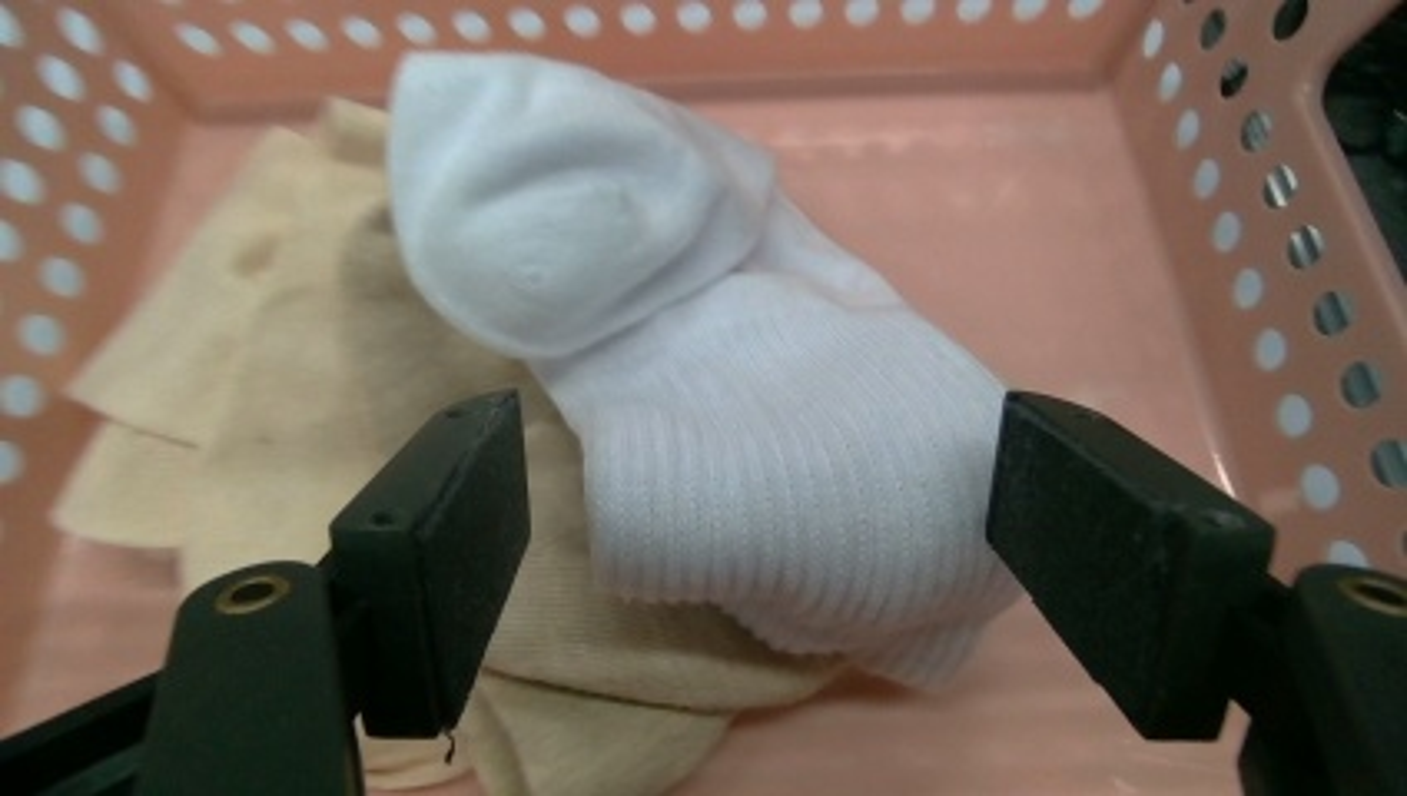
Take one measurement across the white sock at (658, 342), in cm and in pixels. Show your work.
Physical size ≈ 13.6 cm
Opposite edges: (393, 85), (972, 646)
Apparent size = √((972 - 393)² + (646 - 85)²) = 806 px
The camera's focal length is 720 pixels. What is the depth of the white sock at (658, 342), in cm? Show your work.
Distance = focal length · physical size / apparent size = 720 · 13.6 / 806 = 12.1 cm
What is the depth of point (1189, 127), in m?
0.17
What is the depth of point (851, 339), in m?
0.13
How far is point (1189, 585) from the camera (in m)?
0.06
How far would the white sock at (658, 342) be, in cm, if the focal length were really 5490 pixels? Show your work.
Distance = focal length · physical size / apparent size = 5490 · 13.6 / 806 = 92.6 cm
